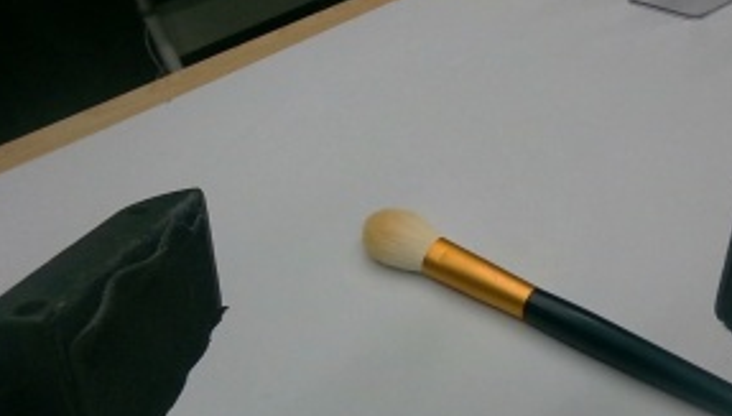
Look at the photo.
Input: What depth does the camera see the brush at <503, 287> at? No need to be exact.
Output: 8 in
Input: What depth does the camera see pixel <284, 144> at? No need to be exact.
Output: 13 in
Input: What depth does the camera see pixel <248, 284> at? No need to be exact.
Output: 10 in
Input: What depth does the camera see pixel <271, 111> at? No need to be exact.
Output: 14 in
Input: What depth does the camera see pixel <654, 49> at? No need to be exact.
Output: 13 in
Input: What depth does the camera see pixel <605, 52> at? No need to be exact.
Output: 13 in
